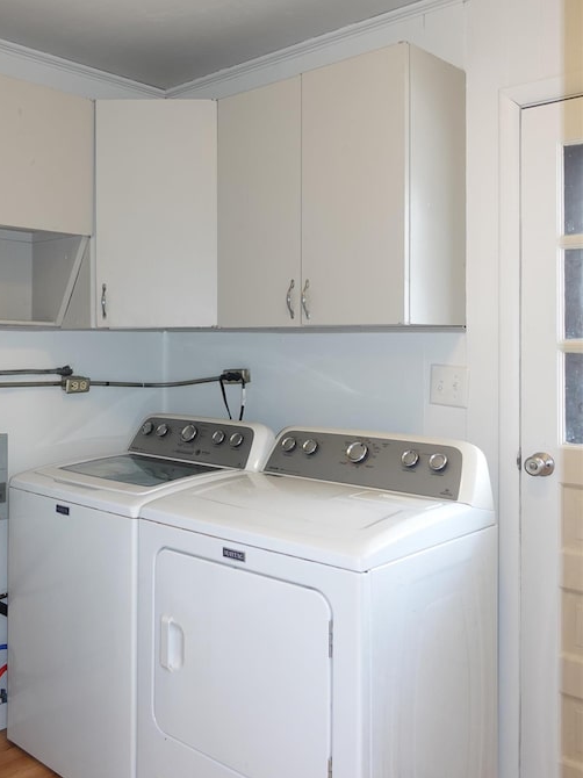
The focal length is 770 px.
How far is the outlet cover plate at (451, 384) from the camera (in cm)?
236.7
